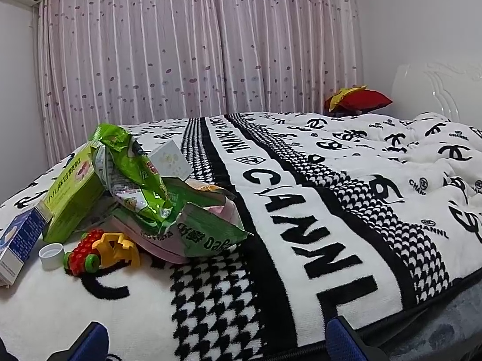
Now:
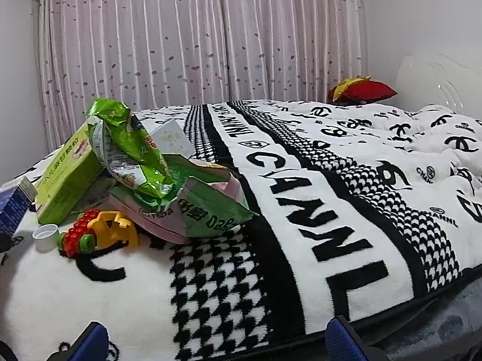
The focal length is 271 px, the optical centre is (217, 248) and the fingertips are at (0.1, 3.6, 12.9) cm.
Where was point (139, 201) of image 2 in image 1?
[141, 222]
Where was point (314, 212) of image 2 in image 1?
[307, 229]
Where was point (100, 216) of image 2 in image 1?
[104, 237]
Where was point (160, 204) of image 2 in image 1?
[160, 226]
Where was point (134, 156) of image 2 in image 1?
[135, 180]
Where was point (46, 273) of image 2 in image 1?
[53, 291]
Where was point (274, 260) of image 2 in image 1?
[267, 278]
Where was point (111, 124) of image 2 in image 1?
[113, 150]
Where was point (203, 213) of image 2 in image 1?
[201, 236]
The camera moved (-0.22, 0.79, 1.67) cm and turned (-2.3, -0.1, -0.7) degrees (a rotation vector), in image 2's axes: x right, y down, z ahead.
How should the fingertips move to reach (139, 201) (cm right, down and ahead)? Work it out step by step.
Match in image 1: (141, 222)
Lens distortion: too large to triangulate
Depth: about 23.5 cm
Right of the camera: about -7.0 cm
Down from the camera: about -4.3 cm
Offset = (right, down, depth) - fingertips = (-7.0, -4.3, 23.5) - (0.1, 3.6, 12.9) = (-7.1, -7.9, 10.6) cm
Is that point where the fingertips would close? no
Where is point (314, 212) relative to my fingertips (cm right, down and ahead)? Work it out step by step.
Match in image 1: (307, 229)
Lens distortion: small
Corrected for the turn = (307, 229) rotated by (2.3, 0.1, 0.7) degrees = (308, 219)
Disparity in y = 219 - 212 = 7 px, too small to triangulate
Depth: about 31.5 cm
Right of the camera: about 11.9 cm
Down from the camera: about -4.4 cm
Offset = (right, down, depth) - fingertips = (11.9, -4.4, 31.5) - (0.1, 3.6, 12.9) = (11.8, -8.0, 18.6) cm
Is that point where the fingertips would close? no
